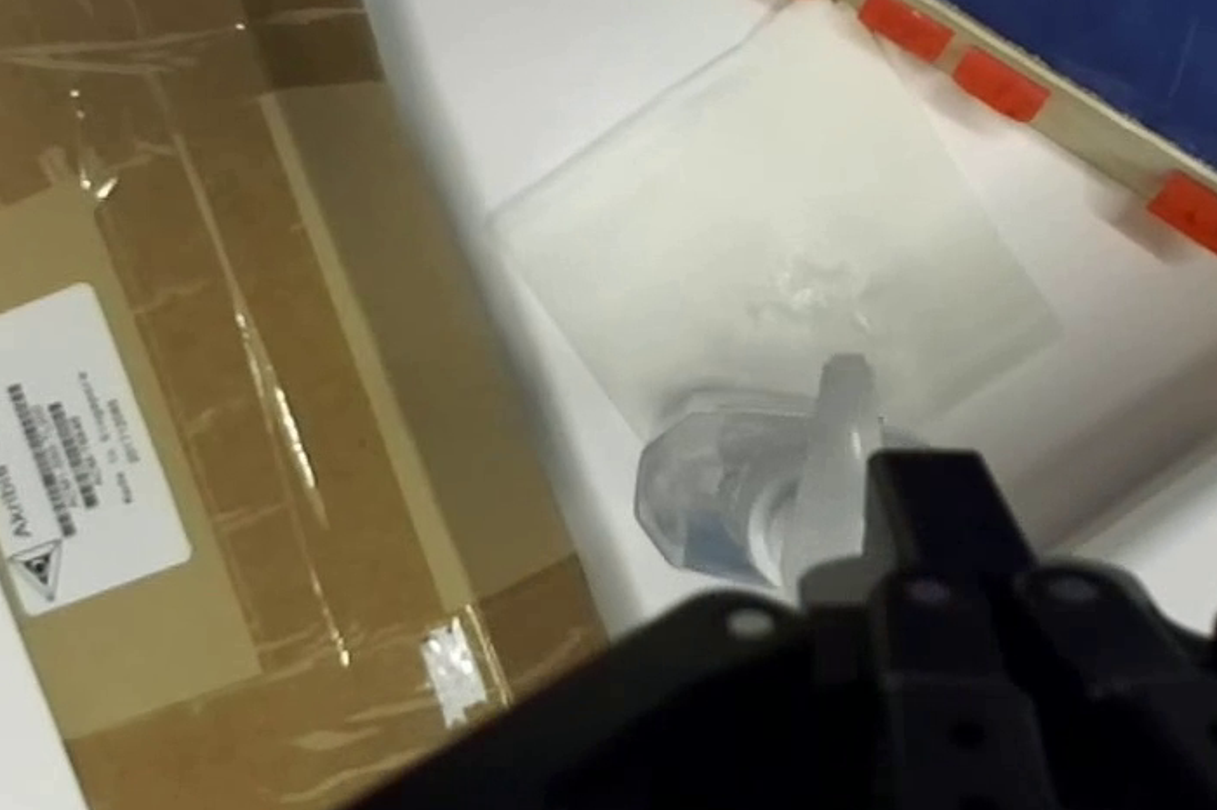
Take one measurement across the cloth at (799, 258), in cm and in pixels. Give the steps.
Actual span ≈ 12.5 cm
Endpoints: (606, 393), (950, 153)
Apparent span = √((950 − 606)² + (393 − 153)²) = 419 px
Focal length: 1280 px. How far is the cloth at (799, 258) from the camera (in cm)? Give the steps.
Distance = focal length × actual span / apparent span = 1280 × 12.5 / 419 = 38.2 cm
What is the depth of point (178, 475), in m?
0.324
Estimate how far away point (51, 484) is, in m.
0.328
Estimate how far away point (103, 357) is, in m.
0.324
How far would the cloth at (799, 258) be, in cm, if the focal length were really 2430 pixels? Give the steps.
Distance = focal length × actual span / apparent span = 2430 × 12.5 / 419 = 72.5 cm
